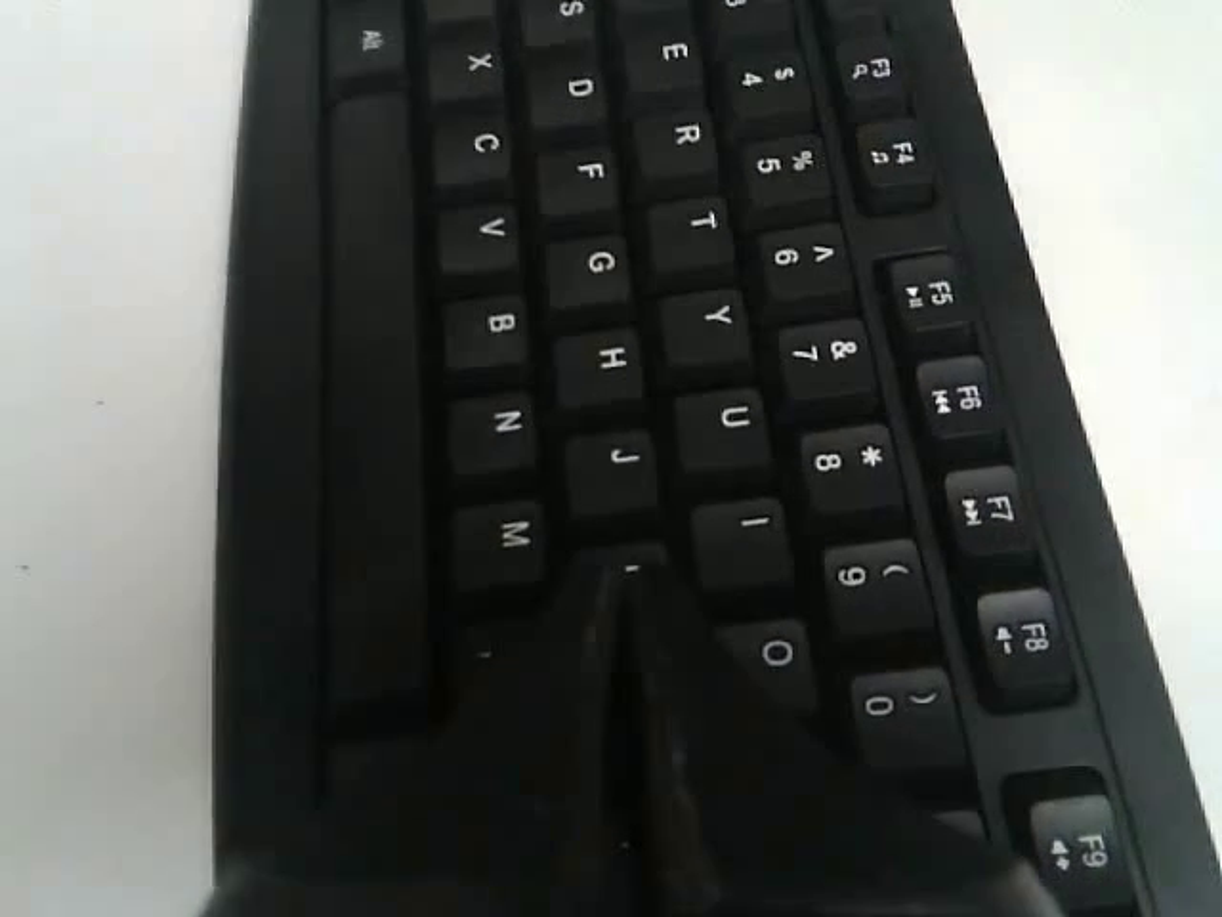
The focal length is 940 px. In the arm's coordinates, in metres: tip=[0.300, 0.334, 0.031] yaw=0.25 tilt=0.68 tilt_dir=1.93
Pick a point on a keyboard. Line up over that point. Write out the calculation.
Keyboard: at (631, 285)
Spot straight below the gripper: (628, 692)
Error right in the picture: about 0.000 m
Error up in the picture: about 0.069 m
Picture right, in the arm's axes = (cos(yaw), sin(yaw)) = (cos(0.25), sin(0.25)) = (0.969, 0.247)
Picture up, in the arm's axes = (-sin(yaw), cos(yaw)) = (-0.247, 0.969)
Move = error right * picture right + error up * picture up = 0.000 * (0.969, 0.247) + 0.069 * (-0.247, 0.969) = (-0.017, 0.067) m
Target = tip + move = (0.300, 0.334) + (-0.017, 0.067) = (0.283, 0.401) m
Length of the move = sqrt((-0.017)^2 + 0.067^2) = 0.069 m
Lined up before moving (within 0.02 m)? 0.069 >= 0.02, so no
